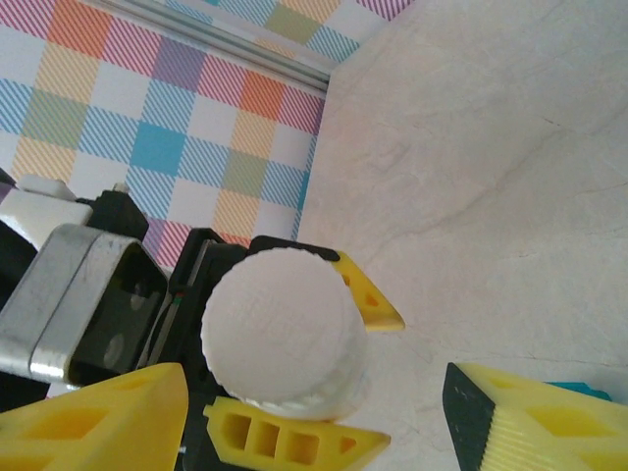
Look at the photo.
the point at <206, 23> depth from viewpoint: 74.8 centimetres
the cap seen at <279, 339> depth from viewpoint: 10.1 centimetres
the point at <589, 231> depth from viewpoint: 27.2 centimetres
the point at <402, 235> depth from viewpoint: 46.8 centimetres
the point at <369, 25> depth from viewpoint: 65.3 centimetres
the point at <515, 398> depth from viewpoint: 7.0 centimetres
